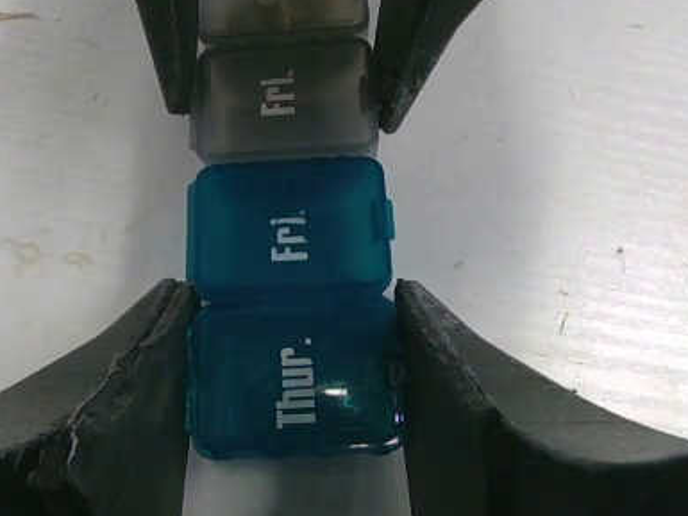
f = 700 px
Let me know the depth of the containers near 288,100.

14.0 centimeters

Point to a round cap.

I don't see a round cap.

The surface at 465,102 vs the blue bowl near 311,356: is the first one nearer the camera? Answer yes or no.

I can't tell, because I don't see any blue bowl.

